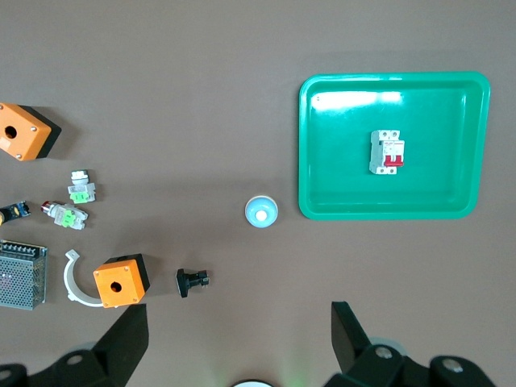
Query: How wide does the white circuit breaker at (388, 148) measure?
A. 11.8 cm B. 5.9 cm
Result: B
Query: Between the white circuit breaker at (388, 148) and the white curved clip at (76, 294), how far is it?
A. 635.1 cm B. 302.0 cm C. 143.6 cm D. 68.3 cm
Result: D
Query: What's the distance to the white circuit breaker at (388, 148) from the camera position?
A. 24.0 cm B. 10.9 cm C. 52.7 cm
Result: C
